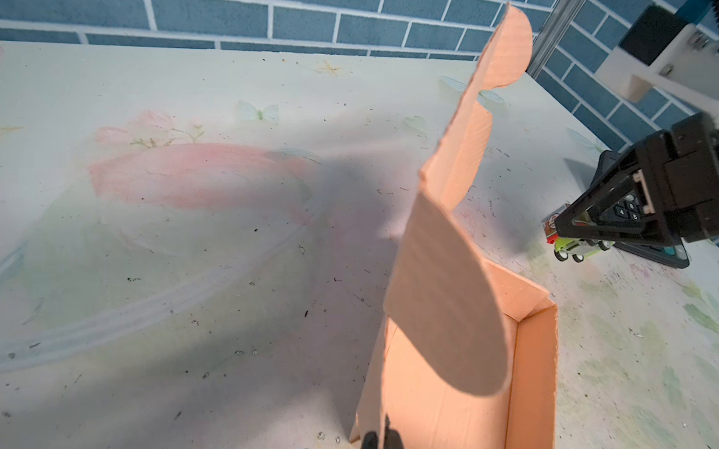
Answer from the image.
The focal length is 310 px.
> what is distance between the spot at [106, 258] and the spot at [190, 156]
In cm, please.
roughly 10.9 cm
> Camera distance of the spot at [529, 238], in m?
roughly 0.345 m
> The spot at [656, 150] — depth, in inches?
roughly 7.4 in
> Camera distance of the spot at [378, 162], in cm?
roughly 36.0 cm
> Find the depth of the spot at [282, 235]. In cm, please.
roughly 26.5 cm
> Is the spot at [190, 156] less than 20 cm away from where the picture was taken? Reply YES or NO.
NO
